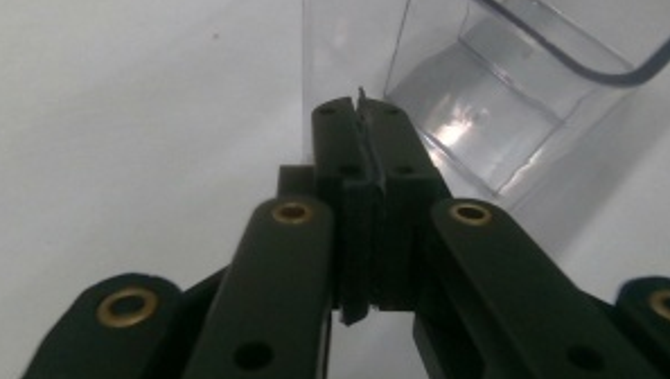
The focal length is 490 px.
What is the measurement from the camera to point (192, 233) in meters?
0.15

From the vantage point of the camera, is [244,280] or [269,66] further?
[269,66]

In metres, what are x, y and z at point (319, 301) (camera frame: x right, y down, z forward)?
(-0.002, 0.014, 0.063)

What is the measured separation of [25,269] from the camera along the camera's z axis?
0.471 ft

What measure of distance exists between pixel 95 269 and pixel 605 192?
166mm

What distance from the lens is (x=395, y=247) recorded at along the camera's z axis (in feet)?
0.29

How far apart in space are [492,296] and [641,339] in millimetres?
19

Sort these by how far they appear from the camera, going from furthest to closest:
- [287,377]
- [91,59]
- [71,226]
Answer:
[91,59] > [71,226] > [287,377]

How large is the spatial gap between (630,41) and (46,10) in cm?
23.1

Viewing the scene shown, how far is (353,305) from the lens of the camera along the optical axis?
0.09 m

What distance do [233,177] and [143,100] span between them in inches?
1.79

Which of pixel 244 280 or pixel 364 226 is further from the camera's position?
pixel 364 226

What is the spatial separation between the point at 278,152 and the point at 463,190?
6.3 centimetres

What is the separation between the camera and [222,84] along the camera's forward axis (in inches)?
6.96

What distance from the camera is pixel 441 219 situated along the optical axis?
80mm

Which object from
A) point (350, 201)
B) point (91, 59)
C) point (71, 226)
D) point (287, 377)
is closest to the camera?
point (287, 377)

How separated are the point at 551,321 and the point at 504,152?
0.12 m

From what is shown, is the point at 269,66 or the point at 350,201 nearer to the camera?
the point at 350,201

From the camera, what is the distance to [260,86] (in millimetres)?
177

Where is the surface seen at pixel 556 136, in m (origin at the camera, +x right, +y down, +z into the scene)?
(0.078, -0.019, 0.174)

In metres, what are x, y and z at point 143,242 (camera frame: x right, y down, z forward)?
(-0.059, 0.016, 0.150)

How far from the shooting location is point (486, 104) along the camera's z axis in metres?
0.18

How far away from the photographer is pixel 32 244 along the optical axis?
5.79 inches
